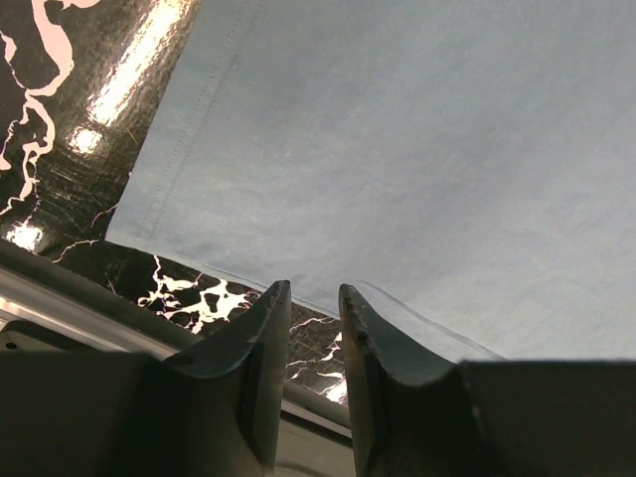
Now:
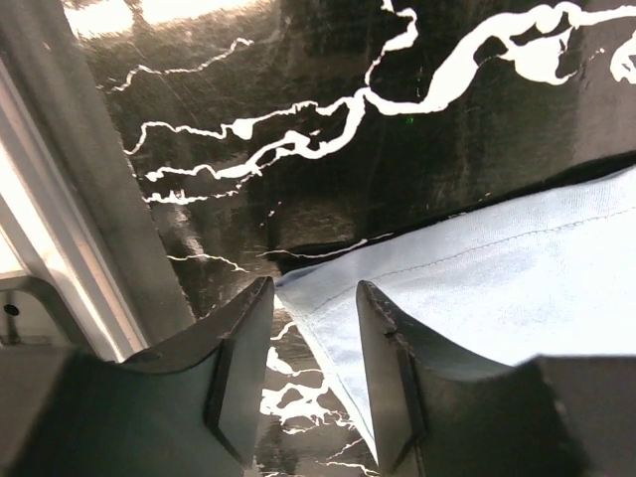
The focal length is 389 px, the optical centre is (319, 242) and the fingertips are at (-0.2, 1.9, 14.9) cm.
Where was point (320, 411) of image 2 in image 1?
[240, 298]
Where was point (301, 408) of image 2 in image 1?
[227, 303]
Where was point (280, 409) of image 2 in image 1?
[217, 312]
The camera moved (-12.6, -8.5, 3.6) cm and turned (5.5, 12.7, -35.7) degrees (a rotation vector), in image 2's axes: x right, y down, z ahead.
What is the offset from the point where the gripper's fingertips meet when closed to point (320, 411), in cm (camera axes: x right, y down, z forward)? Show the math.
Same point in image 1: (240, 298)
Lens distortion: small
Without the rotation = (240, 298) rotated by (-5.5, -12.7, 35.7) degrees = (116, 250)
Parallax in x = 116 - 320 = -204 px
Pixels from centre = 116 - 319 = -203 px
Depth = (focal length * move right - pixels from centre * move ahead) / parallax = (389 * (-12.6) - (-203) * 3.6) / (-204) = (-4901.4 - (-730.8)) / (-204) = -4170.6 / (-204) = 20.4 cm
Right of the camera = (x - centre x) * depth / focal length = (320 - 319) * 20.4 / 389 = 0.1 cm
Down from the camera = (y - centre y) * depth / focal length = (411 - 242) * 20.4 / 389 = 8.9 cm
From the fingertips = (right, down, depth) - fingertips = (0.1, 8.9, 20.4) - (-0.2, 1.9, 14.9) = (0.3, 7.0, 5.5) cm
If I closed now, would that point be between the fingertips? no
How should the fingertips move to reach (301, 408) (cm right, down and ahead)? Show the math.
Same point in image 1: (227, 303)
Lens distortion: small
Without the rotation = (227, 303) rotated by (-5.5, -12.7, 35.7) degrees = (100, 246)
Parallax in x = 100 - 301 = -201 px
Pixels from centre = 100 - 319 = -219 px
Depth = (focal length * move right - pixels from centre * move ahead) / parallax = (389 * (-12.6) - (-219) * 3.6) / (-201) = (-4901.4 - (-788.4)) / (-201) = -4113 / (-201) = 20.5 cm
Right of the camera = (x - centre x) * depth / focal length = (301 - 319) * 20.5 / 389 = -0.9 cm
Down from the camera = (y - centre y) * depth / focal length = (408 - 242) * 20.5 / 389 = 8.7 cm
From the fingertips = (right, down, depth) - fingertips = (-0.9, 8.7, 20.5) - (-0.2, 1.9, 14.9) = (-0.7, 6.8, 5.6) cm
If I closed now, would that point be between the fingertips? no
